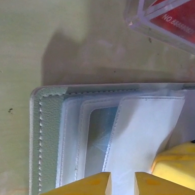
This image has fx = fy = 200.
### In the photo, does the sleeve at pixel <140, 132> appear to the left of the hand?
no

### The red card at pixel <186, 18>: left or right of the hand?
From what I can see, right.

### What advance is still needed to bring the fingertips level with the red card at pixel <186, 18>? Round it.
The red card at pixel <186, 18> is 0.04 m ahead.

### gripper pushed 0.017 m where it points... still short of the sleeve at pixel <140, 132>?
yes

